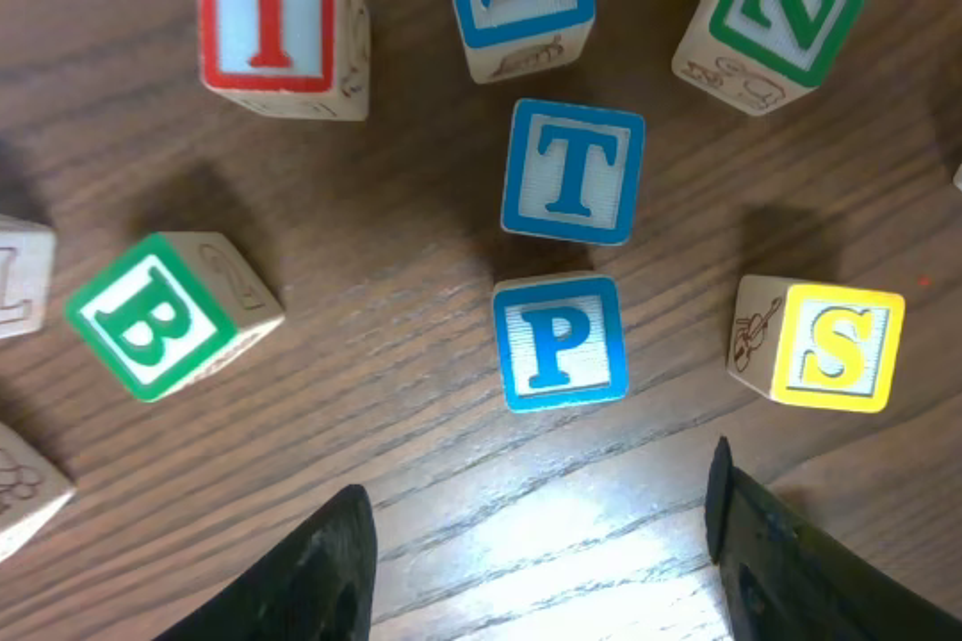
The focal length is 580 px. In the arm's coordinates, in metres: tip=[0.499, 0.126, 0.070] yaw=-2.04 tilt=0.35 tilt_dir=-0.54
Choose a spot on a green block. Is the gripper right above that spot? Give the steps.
Green block: at (791, 38)
Going straight down, the gripper lands at: (524, 416)
Error right in the picture ≈ 0.059 m
Error up in the picture ≈ 0.094 m
Picture right, in the arm's axes = (cos(yaw), sin(yaw)) = (cos(-2.04), sin(-2.04)) = (-0.452, -0.892)
Picture up, in the arm's axes = (-sin(yaw), cos(yaw)) = (0.892, -0.452)
Move = error right × picture right + error up × picture up = 0.059 × (-0.452, -0.892) + 0.094 × (0.892, -0.452) = (0.057, -0.095) m
Target = tip + move = (0.499, 0.126) + (0.057, -0.095) = (0.556, 0.031) m
Distance to move = √(0.057² + (-0.095)²) = 0.111 m
Lined up (within 0.02 m)? 0.111 ≥ 0.02, so no
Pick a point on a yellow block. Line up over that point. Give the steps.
Yellow block: at (839, 344)
Going straight down, the gripper lands at: (524, 416)
Error right in the picture ≈ 0.076 m
Error up in the picture ≈ 0.025 m
Picture right, in the arm's axes = (cos(yaw), sin(yaw)) = (cos(-2.04), sin(-2.04)) = (-0.452, -0.892)
Picture up, in the arm's axes = (-sin(yaw), cos(yaw)) = (0.892, -0.452)
Move = error right × picture right + error up × picture up = 0.076 × (-0.452, -0.892) + 0.025 × (0.892, -0.452) = (-0.012, -0.079) m
Target = tip + move = (0.499, 0.126) + (-0.012, -0.079) = (0.487, 0.047) m
Distance to move = √((-0.012)² + (-0.079)²) = 0.080 m
Lined up already (within 0.02 m)? 0.080 ≥ 0.02, so no
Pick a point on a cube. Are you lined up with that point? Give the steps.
Cube: at (177, 308)
Going straight down, the gripper lands at: (524, 416)
Error right in the picture ≈ -0.080 m
Error up in the picture ≈ 0.034 m
Picture right, in the arm's axes = (cos(yaw), sin(yaw)) = (cos(-2.04), sin(-2.04)) = (-0.452, -0.892)
Picture up, in the arm's axes = (-sin(yaw), cos(yaw)) = (0.892, -0.452)
Move = error right × picture right + error up × picture up = -0.080 × (-0.452, -0.892) + 0.034 × (0.892, -0.452) = (0.066, 0.056) m
Target = tip + move = (0.499, 0.126) + (0.066, 0.056) = (0.565, 0.182) m
Distance to move = √(0.066² + 0.056²) = 0.087 m
Lined up (within 0.02 m)? 0.087 ≥ 0.02, so no
